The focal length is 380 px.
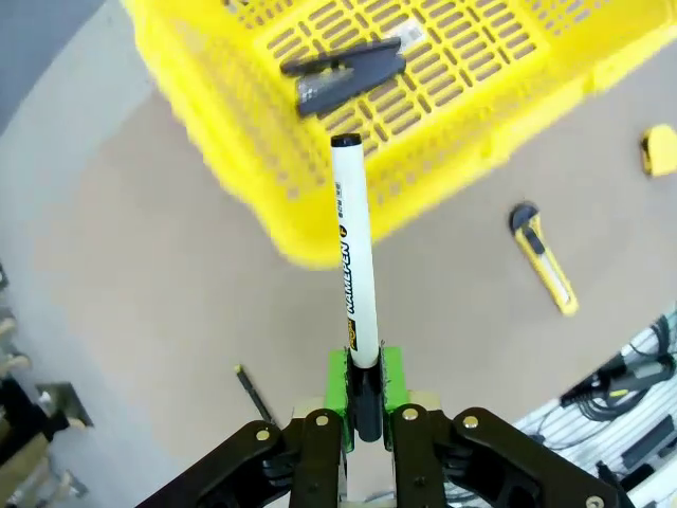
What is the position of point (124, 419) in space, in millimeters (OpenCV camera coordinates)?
(-1101, 838, 1651)

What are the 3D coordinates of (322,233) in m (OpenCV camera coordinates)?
(-0.009, -0.015, 0.228)

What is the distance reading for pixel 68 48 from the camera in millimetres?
1244

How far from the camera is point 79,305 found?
1.528 ft

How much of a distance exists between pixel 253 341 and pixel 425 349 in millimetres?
203

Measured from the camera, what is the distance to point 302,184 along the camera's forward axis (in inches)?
10.57

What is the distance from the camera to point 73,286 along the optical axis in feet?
1.508

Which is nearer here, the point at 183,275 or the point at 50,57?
the point at 183,275

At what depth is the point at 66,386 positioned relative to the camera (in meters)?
1.654

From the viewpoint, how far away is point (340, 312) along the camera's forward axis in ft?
1.393

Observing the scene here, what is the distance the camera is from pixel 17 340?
164.0 centimetres

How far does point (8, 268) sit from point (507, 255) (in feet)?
7.457

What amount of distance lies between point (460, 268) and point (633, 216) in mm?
236

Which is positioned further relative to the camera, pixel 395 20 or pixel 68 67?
pixel 68 67

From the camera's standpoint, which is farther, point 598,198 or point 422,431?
point 598,198

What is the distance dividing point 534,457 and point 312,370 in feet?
1.261

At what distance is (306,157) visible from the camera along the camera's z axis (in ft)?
1.020

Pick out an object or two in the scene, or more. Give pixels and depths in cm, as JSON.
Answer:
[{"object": "basket", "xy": [444, 86], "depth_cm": 35.3}, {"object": "black cap", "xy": [366, 400], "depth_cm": 13.7}]
